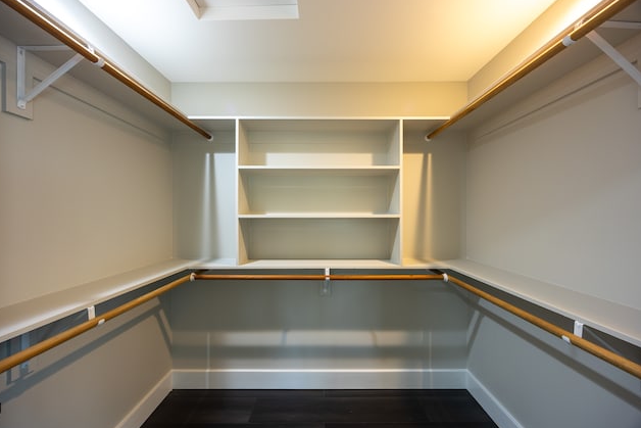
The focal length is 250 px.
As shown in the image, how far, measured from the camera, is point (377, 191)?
207 cm

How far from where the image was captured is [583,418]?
1.19 meters

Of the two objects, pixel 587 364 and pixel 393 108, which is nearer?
pixel 587 364

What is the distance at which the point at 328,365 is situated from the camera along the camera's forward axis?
2.11 meters

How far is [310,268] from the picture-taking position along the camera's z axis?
1.74m

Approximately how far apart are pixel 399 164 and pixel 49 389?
7.26 feet

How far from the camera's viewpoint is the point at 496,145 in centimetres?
174

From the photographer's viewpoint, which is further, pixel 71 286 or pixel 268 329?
pixel 268 329

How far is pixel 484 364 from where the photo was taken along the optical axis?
1892mm

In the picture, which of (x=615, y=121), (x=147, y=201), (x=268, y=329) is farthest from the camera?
(x=268, y=329)

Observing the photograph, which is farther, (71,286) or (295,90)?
(295,90)

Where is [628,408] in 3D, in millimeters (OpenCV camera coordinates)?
(1241, 783, 1022)

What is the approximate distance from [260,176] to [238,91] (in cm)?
72

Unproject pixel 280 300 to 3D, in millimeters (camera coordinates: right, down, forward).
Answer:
(-336, 726, 2108)

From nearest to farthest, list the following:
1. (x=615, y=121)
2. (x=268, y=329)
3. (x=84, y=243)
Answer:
1. (x=615, y=121)
2. (x=84, y=243)
3. (x=268, y=329)

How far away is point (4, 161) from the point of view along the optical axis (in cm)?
100

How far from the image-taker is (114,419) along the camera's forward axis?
1.52m

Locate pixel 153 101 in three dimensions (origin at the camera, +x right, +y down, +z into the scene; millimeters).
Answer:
(-900, -605, 1367)

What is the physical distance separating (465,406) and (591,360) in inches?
42.8

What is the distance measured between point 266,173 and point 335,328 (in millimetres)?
1389

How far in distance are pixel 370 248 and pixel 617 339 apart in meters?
1.33

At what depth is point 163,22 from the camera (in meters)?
1.41

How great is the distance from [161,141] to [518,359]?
2.87m
